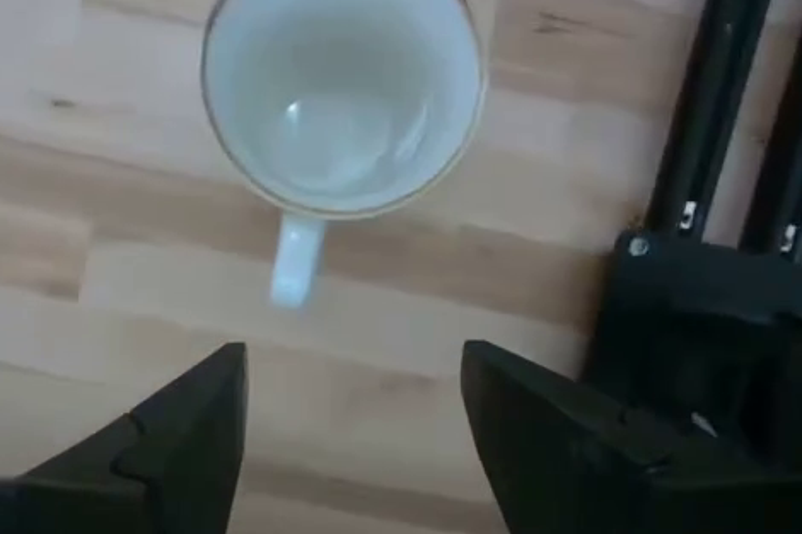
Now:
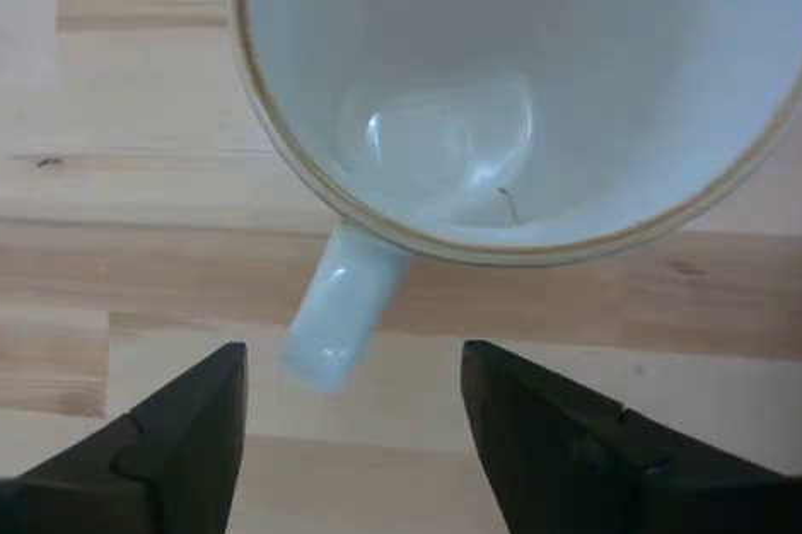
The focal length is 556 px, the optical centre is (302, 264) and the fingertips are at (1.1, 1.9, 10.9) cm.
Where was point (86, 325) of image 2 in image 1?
[71, 231]
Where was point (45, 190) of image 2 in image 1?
[53, 124]
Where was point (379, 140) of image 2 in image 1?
[297, 121]
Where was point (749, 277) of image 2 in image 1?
[524, 263]
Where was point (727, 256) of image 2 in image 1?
[513, 248]
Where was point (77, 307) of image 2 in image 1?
[65, 217]
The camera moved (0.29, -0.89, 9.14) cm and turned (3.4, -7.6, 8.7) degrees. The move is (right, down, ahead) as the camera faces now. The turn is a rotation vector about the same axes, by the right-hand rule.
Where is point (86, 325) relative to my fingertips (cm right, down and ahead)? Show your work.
Match in image 1: (71, 231)
Lens distortion: small
Without the rotation = (71, 231) rotated by (-3.4, 7.6, -8.7) degrees = (153, 293)
Parallax in x = 153 - 86 = 67 px
Pixels from centre = 153 - 302 = -149 px
Depth = (focal length · move right - pixels from centre · move ahead) / parallax = (556 · 0.29 - (-149) · 9.14) / 67 = (161.24 - (-1361.86)) / 67 = 1523.1 / 67 = 22.7 cm
Right of the camera = (x - centre x) · depth / focal length = (86 - 302) · 22.7 / 556 = -8.8 cm
Down from the camera = (y - centre y) · depth / focal length = (325 - 264) · 22.7 / 556 = 2.5 cm
From the fingertips = (right, down, depth) - fingertips = (-8.8, 2.5, 22.7) - (1.1, 1.9, 10.9) = (-9.9, 0.6, 11.8) cm
Would the fingertips close on that exact spot? no
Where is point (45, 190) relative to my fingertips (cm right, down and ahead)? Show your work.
Match in image 1: (53, 124)
Lens distortion: small
Without the rotation = (53, 124) rotated by (-3.4, 7.6, -8.7) degrees = (125, 196)
Parallax in x = 125 - 45 = 80 px
Pixels from centre = 125 - 302 = -177 px
Depth = (focal length · move right - pixels from centre · move ahead) / parallax = (556 · 0.29 - (-177) · 9.14) / 80 = (161.24 - (-1617.78)) / 80 = 1779.02 / 80 = 22.2 cm
Right of the camera = (x - centre x) · depth / focal length = (45 - 302) · 22.2 / 556 = -10.3 cm
Down from the camera = (y - centre y) · depth / focal length = (190 - 264) · 22.2 / 556 = -3.0 cm
From the fingertips = (right, down, depth) - fingertips = (-10.3, -3.0, 22.2) - (1.1, 1.9, 10.9) = (-11.4, -4.9, 11.3) cm
Would the fingertips close on that exact spot? no
